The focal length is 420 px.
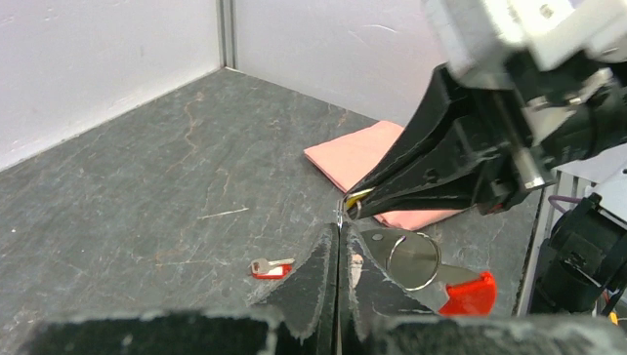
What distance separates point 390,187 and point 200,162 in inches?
19.33

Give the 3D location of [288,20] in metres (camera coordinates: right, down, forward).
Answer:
(-0.049, -0.319, 0.866)

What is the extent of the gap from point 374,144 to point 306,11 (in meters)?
0.319

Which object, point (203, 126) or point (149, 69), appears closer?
point (203, 126)

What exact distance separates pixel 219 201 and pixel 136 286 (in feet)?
0.540

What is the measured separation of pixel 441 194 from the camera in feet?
0.816

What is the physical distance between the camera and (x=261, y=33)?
919mm

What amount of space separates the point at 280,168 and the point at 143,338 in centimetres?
65.1

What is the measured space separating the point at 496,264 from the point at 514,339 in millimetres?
574

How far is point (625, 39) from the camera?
0.113 meters

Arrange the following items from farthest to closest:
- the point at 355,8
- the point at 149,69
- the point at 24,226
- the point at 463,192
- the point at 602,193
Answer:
the point at 149,69, the point at 355,8, the point at 24,226, the point at 602,193, the point at 463,192

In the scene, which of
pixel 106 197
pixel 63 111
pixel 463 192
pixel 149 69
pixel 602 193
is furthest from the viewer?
pixel 149 69

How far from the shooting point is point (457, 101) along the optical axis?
189 millimetres

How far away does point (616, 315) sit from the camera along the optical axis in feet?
1.602

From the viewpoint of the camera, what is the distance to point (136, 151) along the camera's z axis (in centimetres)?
69.2

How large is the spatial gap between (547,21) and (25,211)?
63.8cm

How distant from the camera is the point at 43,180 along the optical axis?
0.622 m

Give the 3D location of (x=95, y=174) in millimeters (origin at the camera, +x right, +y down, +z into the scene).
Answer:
(-319, -5, 642)

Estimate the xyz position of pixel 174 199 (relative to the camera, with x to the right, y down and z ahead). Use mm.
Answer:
(-194, 31, 609)

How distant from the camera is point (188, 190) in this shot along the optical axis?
626 millimetres

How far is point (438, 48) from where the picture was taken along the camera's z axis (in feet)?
2.404

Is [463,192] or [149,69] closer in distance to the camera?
[463,192]

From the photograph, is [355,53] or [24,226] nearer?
[24,226]
